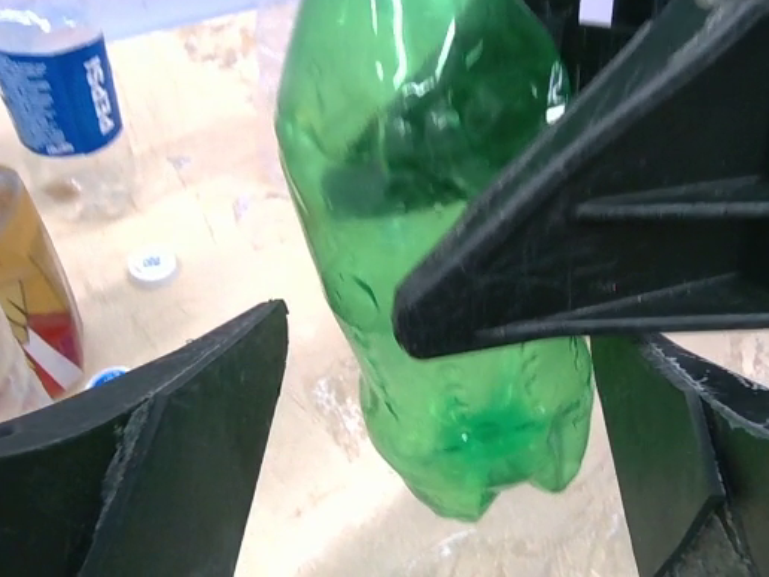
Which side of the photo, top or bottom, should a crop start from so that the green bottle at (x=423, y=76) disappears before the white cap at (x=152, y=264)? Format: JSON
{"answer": "top"}
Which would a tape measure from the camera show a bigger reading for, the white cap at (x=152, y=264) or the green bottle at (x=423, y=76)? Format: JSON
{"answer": "the white cap"}
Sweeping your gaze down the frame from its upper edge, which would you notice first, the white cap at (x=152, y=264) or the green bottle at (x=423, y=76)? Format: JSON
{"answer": "the green bottle"}
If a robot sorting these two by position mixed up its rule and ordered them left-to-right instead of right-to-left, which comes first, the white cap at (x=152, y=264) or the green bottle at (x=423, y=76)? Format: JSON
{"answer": "the white cap"}
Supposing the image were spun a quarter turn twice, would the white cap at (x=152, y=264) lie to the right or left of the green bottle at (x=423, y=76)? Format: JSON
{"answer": "right"}
